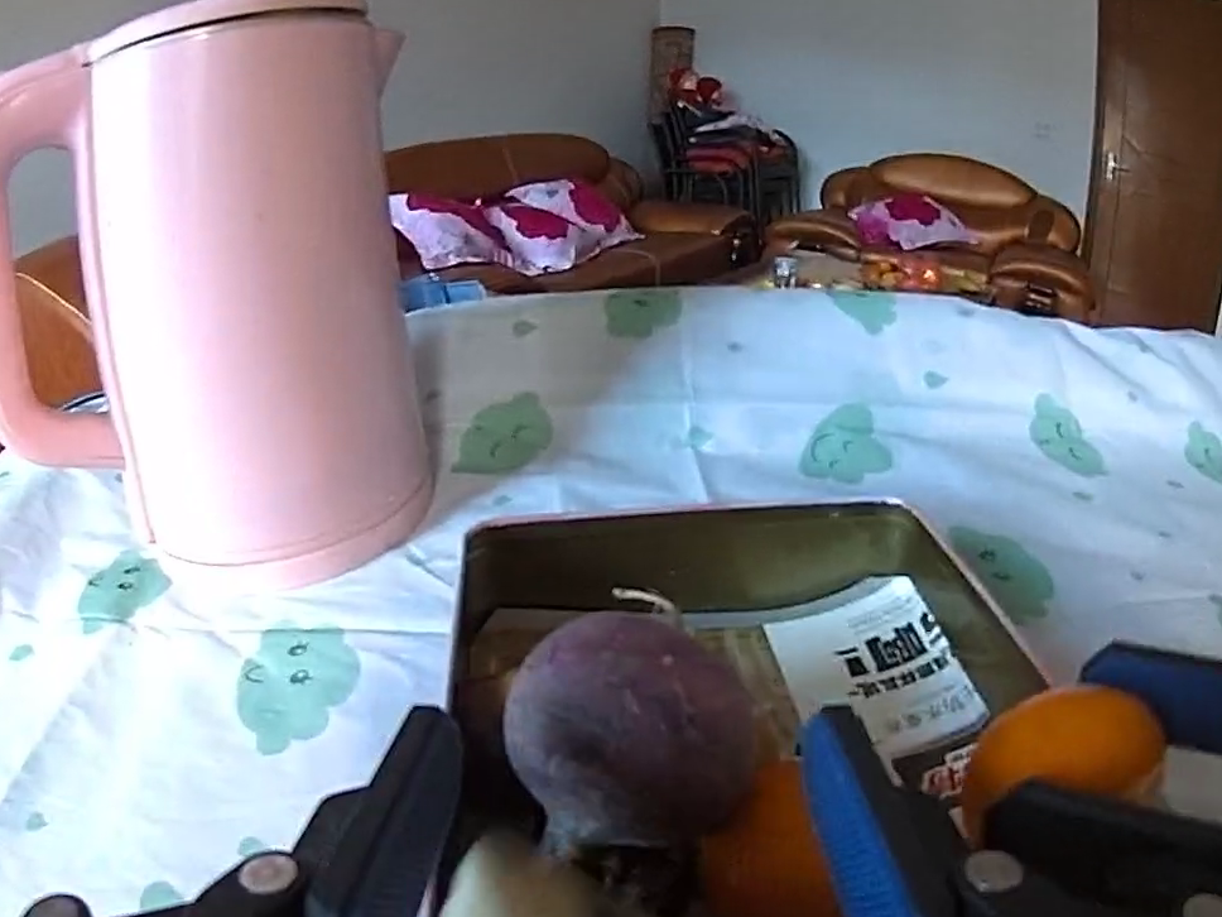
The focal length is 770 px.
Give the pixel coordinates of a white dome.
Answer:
I don't see any white dome in this image.
Locate a purple fruit and estimate the distance from the camera (m).
Answer:
(628, 726), 0.137 m
